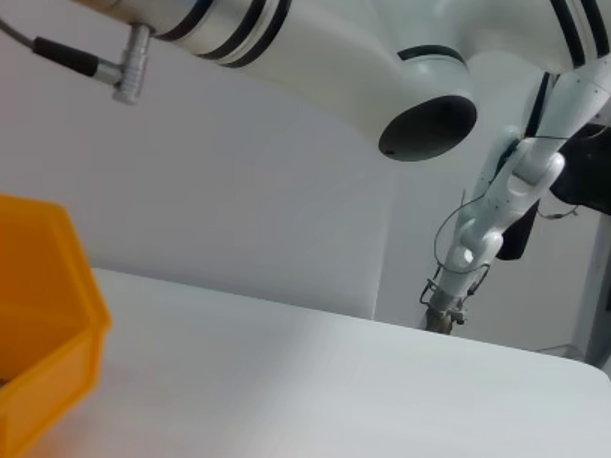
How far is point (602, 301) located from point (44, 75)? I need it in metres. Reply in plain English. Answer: Looks like 1.545 m.
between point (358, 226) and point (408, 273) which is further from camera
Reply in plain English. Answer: It would be point (408, 273).
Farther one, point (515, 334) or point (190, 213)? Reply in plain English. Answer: My answer is point (515, 334).
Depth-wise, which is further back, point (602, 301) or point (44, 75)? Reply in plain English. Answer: Point (602, 301) is more distant.
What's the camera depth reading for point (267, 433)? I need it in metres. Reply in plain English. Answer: Looks like 0.530 m.
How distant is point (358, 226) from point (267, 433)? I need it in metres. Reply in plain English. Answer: Straight line: 0.315 m.
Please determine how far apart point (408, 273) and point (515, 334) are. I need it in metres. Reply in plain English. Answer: It's about 0.339 m.
